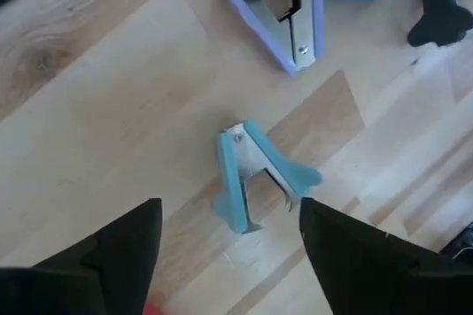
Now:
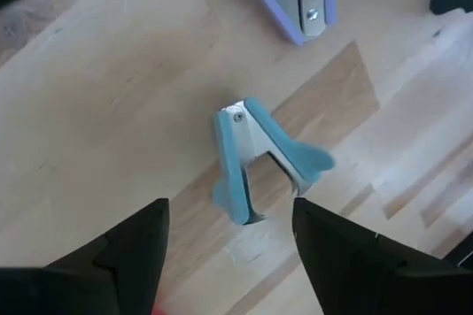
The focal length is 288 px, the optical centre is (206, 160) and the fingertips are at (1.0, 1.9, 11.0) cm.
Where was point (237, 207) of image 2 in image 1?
[236, 217]
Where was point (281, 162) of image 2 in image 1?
[275, 177]
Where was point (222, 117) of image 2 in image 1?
[224, 138]
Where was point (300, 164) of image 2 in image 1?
[292, 179]
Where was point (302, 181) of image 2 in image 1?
[294, 195]
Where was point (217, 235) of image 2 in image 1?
[217, 243]
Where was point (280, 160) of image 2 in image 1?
[275, 176]
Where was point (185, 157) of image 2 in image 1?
[188, 175]
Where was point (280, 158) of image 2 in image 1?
[275, 174]
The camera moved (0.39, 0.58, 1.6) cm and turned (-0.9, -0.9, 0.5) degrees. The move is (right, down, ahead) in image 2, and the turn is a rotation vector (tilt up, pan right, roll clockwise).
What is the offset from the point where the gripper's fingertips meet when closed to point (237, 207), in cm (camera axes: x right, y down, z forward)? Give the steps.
Same point in image 1: (236, 217)
Lens distortion: small
Corrected for the turn = (236, 217) rotated by (0.9, 0.9, -0.5) degrees = (241, 212)
Shift in y = 212 - 207 = 5 px, too small to triangulate
Estimated depth ≈ 13.0 cm
Right of the camera = (x - centre x) * depth / focal length = (237 - 206) * 13.0 / 288 = 1.4 cm
Down from the camera = (y - centre y) * depth / focal length = (207 - 160) * 13.0 / 288 = 2.1 cm
Offset = (right, down, depth) - fingertips = (1.4, 2.1, 13.0) - (1.0, 1.9, 11.0) = (0.4, 0.2, 2.0) cm
Between the fingers? no
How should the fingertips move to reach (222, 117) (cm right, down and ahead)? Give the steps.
Same point in image 1: (224, 138)
Lens distortion: small
Corrected for the turn = (224, 138) rotated by (0.9, 0.9, -0.5) degrees = (228, 133)
Shift in y = 133 - 117 = 16 px
Pixels from centre = 133 - 160 = -27 px
Depth = (focal length * move down - pixels from centre * move ahead) / shift = (288 * 0.58 - (-27) * 1.6) / 16 = (167.04 - (-43.2)) / 16 = 210.24 / 16 = 13.1 cm
Right of the camera = (x - centre x) * depth / focal length = (222 - 206) * 13.1 / 288 = 0.7 cm
Down from the camera = (y - centre y) * depth / focal length = (117 - 160) * 13.1 / 288 = -2.0 cm
Offset = (right, down, depth) - fingertips = (0.7, -2.0, 13.1) - (1.0, 1.9, 11.0) = (-0.3, -3.9, 2.1) cm
Between the fingers? no
